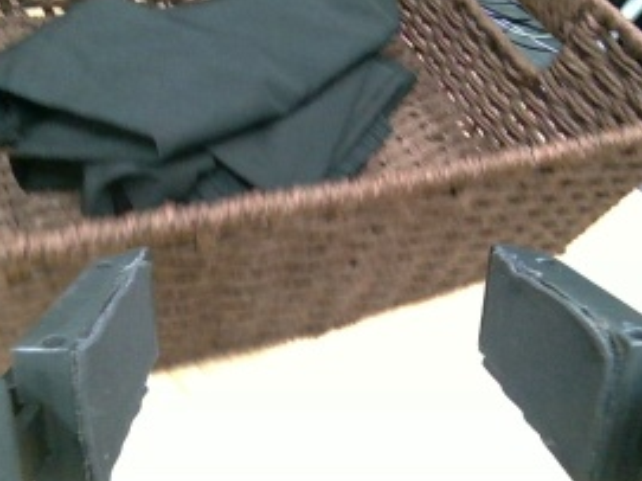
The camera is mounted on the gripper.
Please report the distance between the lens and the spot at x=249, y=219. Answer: 14.9cm
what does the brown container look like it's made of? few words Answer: Woven wicker or similar fibre
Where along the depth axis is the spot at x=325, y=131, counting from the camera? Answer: 30.1cm
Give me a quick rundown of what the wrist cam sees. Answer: A brown woven basket sits on a bright white surface, with a crumpled dark cloth inside it. Two dark gripper fingers show at the lower left and lower right, with the basket's near side running across the frame beyond them. The image is a bit blurry and the white surface is overexposed.
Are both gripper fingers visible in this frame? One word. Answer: Yes
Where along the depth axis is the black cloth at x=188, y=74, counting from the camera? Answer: 26.6cm
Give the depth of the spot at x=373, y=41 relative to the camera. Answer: 33.9cm
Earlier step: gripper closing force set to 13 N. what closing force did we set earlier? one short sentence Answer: The closing force was set to 13 N.
